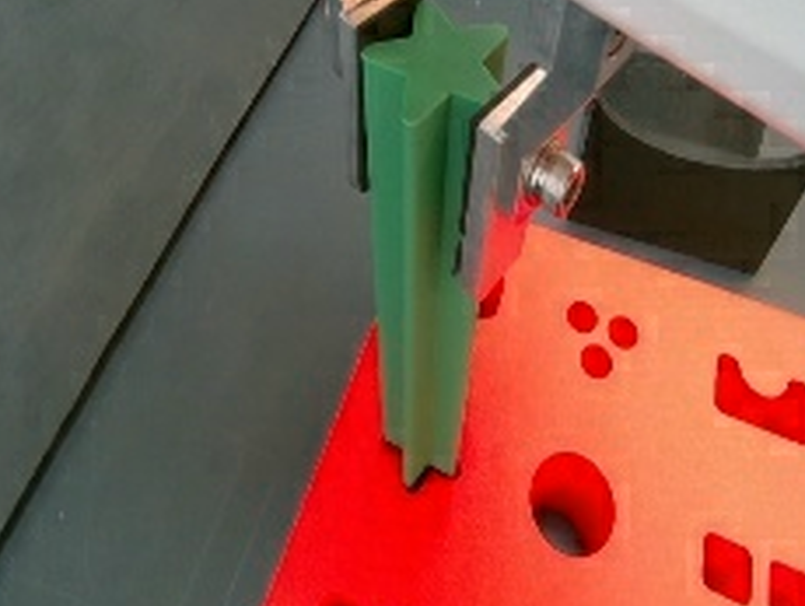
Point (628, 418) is 4.9 cm above the table.
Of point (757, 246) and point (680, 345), point (757, 246) is lower.
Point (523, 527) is 4.9 cm above the table.
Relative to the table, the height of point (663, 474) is 4.9 cm.
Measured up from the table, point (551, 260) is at 4.9 cm.
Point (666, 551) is 4.9 cm above the table.
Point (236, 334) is 0.0 cm above the table.
